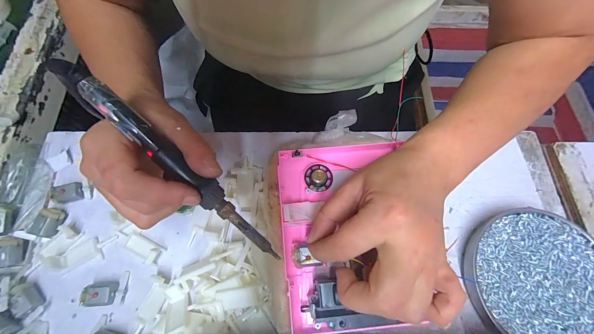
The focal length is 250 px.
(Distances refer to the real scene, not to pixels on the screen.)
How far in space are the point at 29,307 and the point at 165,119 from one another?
0.223 meters

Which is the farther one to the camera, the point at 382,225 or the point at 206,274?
the point at 206,274

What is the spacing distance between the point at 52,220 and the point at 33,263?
0.046 meters

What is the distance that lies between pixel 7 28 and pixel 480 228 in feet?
2.162

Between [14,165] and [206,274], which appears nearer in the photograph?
[206,274]

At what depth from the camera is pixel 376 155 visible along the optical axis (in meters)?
0.264

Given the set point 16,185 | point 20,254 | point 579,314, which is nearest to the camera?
point 579,314

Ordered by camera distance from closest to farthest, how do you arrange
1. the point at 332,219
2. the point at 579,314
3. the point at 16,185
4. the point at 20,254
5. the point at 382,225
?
the point at 382,225
the point at 332,219
the point at 579,314
the point at 20,254
the point at 16,185

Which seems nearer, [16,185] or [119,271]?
[119,271]

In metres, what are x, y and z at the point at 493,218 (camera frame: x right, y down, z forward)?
(0.204, 0.054, 0.263)

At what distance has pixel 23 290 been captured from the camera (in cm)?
23.7

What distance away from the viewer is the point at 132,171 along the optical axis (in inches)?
5.98

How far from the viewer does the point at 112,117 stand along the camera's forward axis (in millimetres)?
166

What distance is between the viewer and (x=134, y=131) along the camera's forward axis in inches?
6.68

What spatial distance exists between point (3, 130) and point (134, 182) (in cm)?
28.4

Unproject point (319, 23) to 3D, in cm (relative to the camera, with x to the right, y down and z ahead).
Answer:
(1.9, -12.3, 21.8)

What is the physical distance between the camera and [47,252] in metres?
0.256

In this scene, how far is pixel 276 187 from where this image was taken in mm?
249

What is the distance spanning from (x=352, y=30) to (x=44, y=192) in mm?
367

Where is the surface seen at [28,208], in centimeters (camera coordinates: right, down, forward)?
(-28.9, 4.5, 27.4)

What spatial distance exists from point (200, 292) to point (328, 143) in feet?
0.627

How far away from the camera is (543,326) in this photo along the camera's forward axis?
0.228 metres

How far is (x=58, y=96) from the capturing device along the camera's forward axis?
0.352 m
